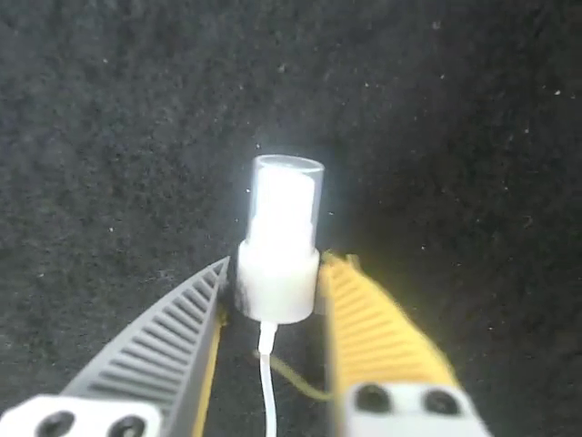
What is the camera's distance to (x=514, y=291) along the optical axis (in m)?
0.145

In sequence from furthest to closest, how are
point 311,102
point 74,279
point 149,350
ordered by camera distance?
point 74,279, point 311,102, point 149,350

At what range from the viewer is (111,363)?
87 mm

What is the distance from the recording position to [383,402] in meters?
0.077

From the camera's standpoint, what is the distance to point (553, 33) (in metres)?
0.108

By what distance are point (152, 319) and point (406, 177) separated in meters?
0.082

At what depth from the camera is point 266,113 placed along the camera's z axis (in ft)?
0.381

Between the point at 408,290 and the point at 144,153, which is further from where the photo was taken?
the point at 408,290

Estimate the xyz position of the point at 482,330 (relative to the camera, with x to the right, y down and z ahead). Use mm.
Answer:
(74, 43, 153)

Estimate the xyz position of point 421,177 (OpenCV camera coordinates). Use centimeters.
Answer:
(4.3, -1.1, 12.5)

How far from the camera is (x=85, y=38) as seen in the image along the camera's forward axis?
0.107 metres

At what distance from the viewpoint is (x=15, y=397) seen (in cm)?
16.5

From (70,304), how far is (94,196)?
0.044 metres

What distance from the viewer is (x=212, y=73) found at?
111 mm

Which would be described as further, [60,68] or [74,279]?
[74,279]

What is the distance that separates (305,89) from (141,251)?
0.241 feet

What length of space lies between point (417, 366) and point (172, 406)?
4.9cm

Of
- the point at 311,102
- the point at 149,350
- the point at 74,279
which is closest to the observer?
the point at 149,350

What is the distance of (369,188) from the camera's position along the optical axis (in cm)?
12.7

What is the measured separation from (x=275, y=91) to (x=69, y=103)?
5.7 cm

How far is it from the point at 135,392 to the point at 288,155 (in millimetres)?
73

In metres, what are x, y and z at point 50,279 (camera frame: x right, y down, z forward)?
(-0.077, 0.022, 0.140)

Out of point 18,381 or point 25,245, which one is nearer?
point 25,245
